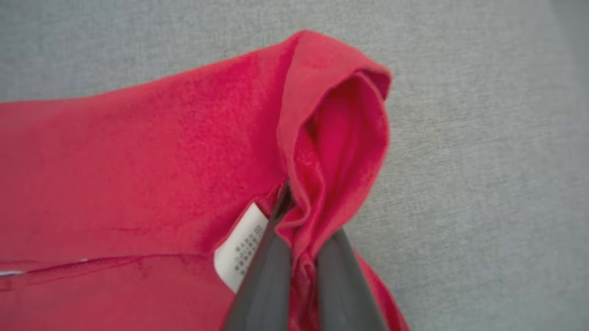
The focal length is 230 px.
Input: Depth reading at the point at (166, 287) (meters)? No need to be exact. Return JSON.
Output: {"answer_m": 0.11}
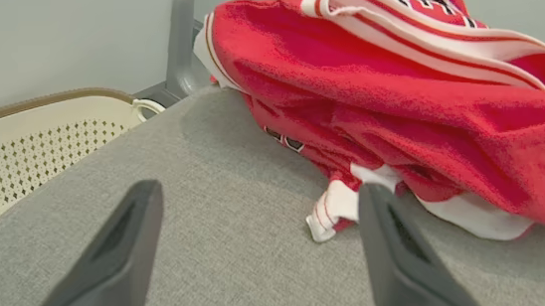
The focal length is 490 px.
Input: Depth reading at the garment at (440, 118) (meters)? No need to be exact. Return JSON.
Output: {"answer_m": 0.24}
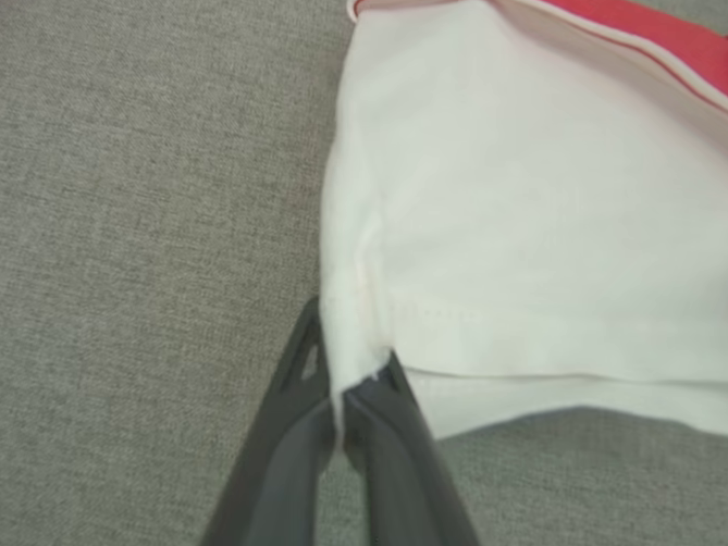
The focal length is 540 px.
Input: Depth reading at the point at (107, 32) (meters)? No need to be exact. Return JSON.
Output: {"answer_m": 0.17}
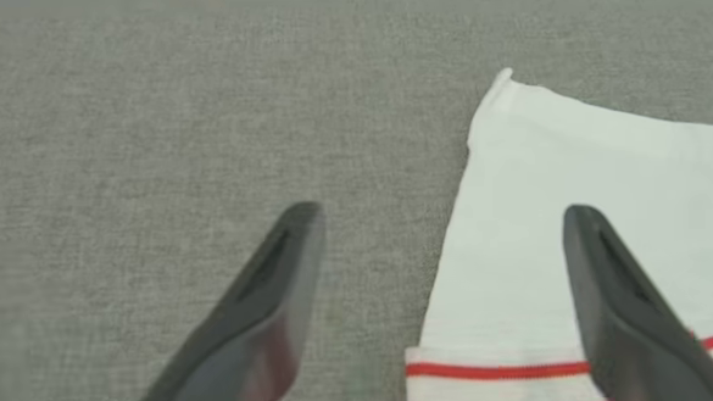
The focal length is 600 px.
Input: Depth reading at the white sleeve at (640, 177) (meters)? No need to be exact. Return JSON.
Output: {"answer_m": 0.20}
